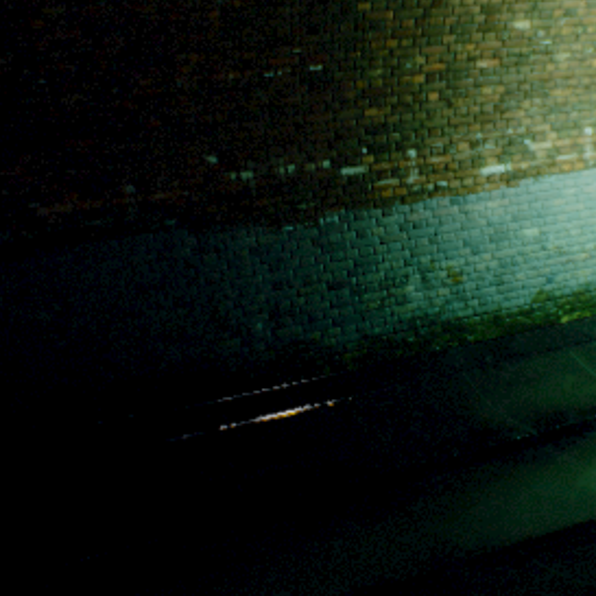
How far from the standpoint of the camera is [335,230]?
697cm

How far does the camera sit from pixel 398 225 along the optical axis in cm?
712

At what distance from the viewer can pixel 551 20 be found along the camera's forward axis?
6955mm

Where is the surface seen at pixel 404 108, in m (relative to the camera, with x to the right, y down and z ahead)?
(1.11, -1.97, 6.97)

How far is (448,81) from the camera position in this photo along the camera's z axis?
6.99 meters

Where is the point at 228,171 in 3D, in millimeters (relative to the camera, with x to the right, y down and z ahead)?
(-641, -1238, 6664)

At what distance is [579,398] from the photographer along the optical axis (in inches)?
258

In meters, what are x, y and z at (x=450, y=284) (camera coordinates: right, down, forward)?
(1.64, -0.17, 7.30)

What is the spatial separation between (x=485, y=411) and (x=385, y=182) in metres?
2.48

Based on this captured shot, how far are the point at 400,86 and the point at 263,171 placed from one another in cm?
165

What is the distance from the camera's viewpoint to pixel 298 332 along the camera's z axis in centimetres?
694

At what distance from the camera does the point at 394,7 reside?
21.0 feet

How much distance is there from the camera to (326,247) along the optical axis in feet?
22.8

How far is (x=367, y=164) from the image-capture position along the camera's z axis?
6.99 meters
